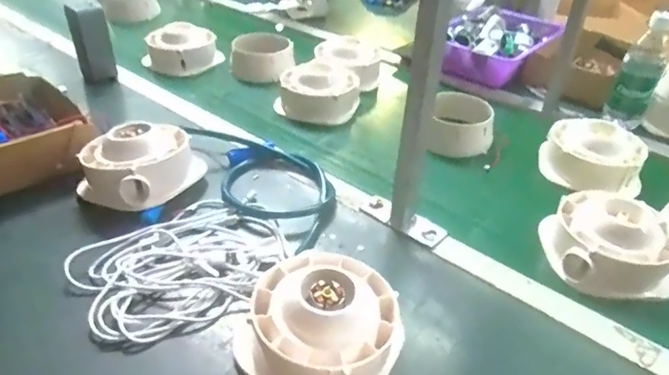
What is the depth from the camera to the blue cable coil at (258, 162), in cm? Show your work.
Opposite edges: (181, 126), (321, 225)
True size parallel to the image plane ≈ 23.3 cm
Size in pixels = sqrt((321 - 181)^2 + (225 - 126)^2) = 171 px
Focal length ≈ 510 px
Distance from the camera = focal length * true size / size in pixels = 510 * 23.3 / 171 = 69.5 cm
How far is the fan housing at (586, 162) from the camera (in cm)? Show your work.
Opposite edges: (538, 157), (647, 157)
True size parallel to the image plane ≈ 15.9 cm
Size in pixels = 647 - 538 = 109 px
Distance from the camera = focal length * true size / size in pixels = 510 * 15.9 / 109 = 74.4 cm
